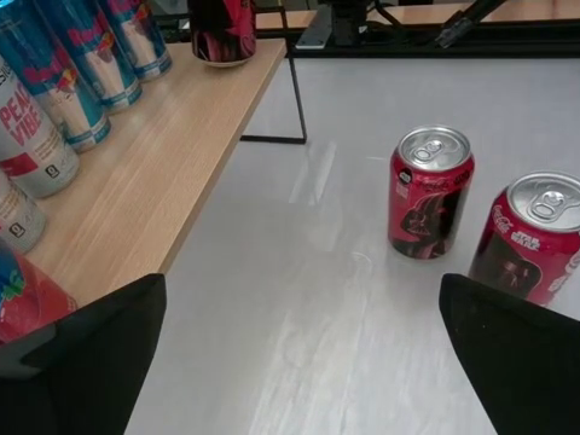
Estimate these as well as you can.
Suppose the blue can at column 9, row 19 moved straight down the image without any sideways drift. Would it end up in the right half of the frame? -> No
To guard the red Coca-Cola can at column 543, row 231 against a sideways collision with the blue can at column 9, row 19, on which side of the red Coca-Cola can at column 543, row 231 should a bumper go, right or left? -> Left
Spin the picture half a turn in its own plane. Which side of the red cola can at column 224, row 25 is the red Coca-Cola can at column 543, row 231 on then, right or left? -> Left
